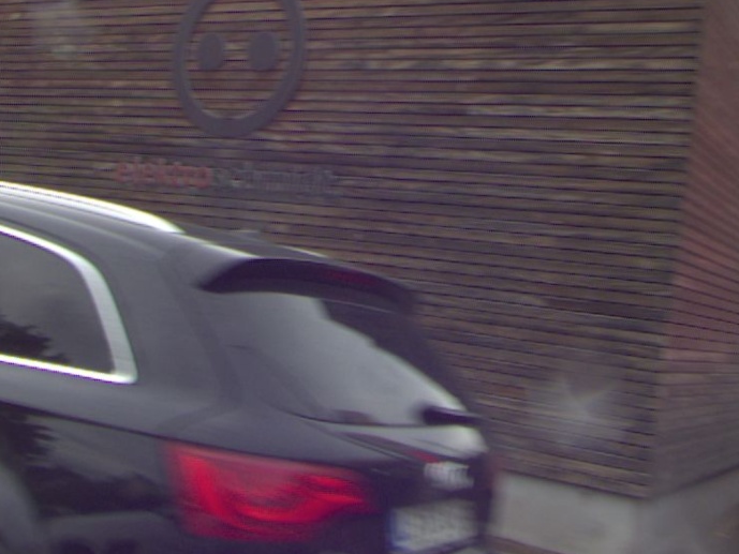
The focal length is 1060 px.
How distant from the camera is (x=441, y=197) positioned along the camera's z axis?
6974 millimetres

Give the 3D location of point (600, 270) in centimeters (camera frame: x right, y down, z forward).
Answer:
(138, -4, 641)

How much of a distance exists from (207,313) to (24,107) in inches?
271

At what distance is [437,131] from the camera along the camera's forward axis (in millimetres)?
7028

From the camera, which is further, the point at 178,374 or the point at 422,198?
the point at 422,198

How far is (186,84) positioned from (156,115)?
353 millimetres

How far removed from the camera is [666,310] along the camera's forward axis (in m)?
6.20

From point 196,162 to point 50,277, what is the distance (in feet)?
16.0

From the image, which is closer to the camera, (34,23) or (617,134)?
(617,134)

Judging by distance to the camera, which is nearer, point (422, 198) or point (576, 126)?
point (576, 126)

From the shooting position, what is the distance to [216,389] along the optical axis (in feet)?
8.66

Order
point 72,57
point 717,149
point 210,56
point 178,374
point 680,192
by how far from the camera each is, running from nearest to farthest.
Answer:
point 178,374 < point 680,192 < point 717,149 < point 210,56 < point 72,57

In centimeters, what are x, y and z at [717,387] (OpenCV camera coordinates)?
(240, 73, 738)

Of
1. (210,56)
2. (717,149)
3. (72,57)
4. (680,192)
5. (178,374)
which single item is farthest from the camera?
(72,57)

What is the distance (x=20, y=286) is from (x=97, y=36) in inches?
231

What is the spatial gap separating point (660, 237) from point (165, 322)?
165 inches

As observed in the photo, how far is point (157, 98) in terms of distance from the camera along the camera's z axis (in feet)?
27.0

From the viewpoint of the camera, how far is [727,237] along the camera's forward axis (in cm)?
725

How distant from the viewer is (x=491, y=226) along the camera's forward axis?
6.76m

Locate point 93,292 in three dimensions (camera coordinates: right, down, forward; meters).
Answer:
(-0.73, 0.04, 2.78)

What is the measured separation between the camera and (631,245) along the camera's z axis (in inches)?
249

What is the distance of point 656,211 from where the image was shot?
20.4ft

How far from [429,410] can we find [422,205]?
3.99 m
